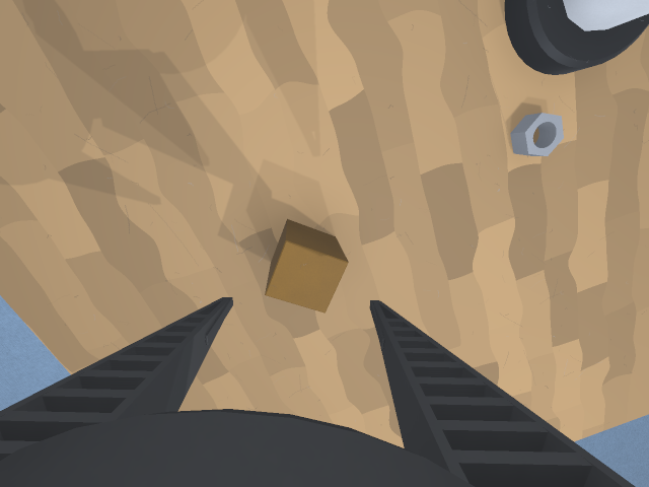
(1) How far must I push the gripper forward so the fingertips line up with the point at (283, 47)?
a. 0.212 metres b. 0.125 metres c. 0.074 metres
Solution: c.
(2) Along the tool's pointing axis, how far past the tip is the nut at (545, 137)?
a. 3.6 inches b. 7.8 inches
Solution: a.
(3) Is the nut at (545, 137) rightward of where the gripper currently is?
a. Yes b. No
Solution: a.
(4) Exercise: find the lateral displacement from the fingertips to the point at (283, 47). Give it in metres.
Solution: 0.014 metres to the left
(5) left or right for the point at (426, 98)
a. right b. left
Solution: a.
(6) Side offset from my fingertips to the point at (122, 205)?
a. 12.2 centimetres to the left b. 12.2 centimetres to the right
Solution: a.
